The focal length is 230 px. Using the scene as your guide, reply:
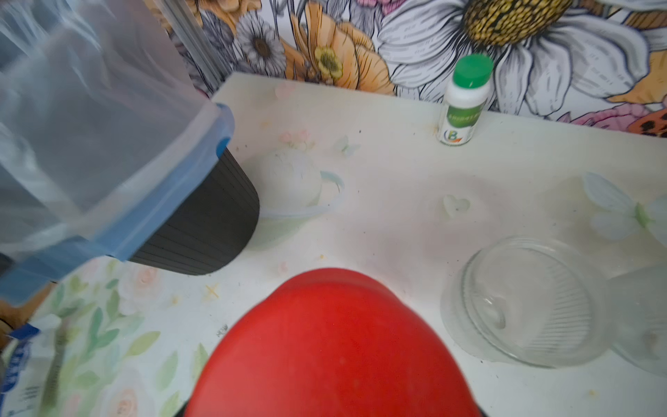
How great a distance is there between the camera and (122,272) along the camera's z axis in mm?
413

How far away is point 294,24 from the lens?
41.7cm

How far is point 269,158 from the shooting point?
0.44m

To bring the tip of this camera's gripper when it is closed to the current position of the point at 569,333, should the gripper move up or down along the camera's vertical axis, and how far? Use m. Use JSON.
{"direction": "down", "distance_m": 0.018}

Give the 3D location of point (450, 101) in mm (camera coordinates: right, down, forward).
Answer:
(159, -140, 301)

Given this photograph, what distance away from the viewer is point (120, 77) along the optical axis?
16.0 centimetres

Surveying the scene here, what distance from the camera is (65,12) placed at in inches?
5.56

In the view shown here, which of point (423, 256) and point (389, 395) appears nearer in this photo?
point (389, 395)

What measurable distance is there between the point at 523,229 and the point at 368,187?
20.2cm

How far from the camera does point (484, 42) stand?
310 millimetres

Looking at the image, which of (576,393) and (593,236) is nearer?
(576,393)

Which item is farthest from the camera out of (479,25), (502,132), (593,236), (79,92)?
(502,132)

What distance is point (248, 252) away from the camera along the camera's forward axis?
0.37 metres

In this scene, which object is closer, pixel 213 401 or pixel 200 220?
pixel 213 401

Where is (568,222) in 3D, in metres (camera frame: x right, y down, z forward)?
(0.289, 0.005, 0.279)

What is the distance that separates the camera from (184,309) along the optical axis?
0.35 metres

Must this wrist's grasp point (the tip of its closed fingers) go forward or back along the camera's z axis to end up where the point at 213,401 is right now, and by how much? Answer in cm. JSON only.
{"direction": "back", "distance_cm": 4.0}

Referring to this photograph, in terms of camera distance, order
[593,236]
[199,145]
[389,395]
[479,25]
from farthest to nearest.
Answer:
[479,25] > [593,236] > [199,145] > [389,395]

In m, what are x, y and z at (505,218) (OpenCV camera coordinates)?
(0.228, 0.000, 0.298)

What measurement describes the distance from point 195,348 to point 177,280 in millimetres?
109

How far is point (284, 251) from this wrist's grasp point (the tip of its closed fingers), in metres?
0.27

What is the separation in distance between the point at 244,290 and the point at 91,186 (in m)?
0.23

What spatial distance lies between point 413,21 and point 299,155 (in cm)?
25.0

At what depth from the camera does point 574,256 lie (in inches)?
6.33

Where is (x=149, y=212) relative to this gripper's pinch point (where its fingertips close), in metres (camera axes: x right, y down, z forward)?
(-0.139, -0.054, 0.087)

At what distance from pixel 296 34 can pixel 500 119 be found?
375 mm

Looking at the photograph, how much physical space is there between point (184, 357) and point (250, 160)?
1.033 feet
